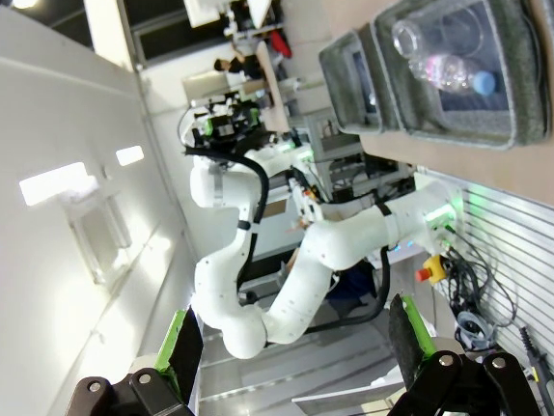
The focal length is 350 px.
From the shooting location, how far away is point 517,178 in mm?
423

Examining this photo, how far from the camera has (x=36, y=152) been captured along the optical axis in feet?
7.560

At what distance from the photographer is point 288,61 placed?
430.2cm

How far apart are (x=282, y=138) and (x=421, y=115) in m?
2.737

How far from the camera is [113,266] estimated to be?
303.1 centimetres

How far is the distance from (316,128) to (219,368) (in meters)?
2.959

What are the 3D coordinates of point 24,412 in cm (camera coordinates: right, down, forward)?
(-128.8, 101.7, 122.6)

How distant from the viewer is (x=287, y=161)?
2535 mm

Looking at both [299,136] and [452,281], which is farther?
[299,136]

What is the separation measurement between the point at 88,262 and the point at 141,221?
1.747 metres

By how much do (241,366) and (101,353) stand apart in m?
1.975

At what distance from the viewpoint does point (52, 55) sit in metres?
2.965

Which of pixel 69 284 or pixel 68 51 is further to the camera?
pixel 68 51

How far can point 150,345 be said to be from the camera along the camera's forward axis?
310.5 cm

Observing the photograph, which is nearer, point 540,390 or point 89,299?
point 540,390

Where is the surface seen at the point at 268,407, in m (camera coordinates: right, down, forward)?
(-0.090, 2.021, 3.190)

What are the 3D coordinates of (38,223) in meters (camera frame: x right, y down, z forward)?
(-1.665, 0.093, 2.069)

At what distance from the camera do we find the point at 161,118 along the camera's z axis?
636.8cm

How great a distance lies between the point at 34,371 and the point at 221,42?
5.925 meters

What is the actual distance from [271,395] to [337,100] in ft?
10.940

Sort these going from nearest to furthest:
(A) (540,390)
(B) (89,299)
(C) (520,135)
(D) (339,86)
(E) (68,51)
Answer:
1. (C) (520,135)
2. (A) (540,390)
3. (D) (339,86)
4. (B) (89,299)
5. (E) (68,51)

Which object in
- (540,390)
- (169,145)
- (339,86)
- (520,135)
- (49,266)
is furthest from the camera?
(169,145)

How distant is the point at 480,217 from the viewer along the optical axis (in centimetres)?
75.8
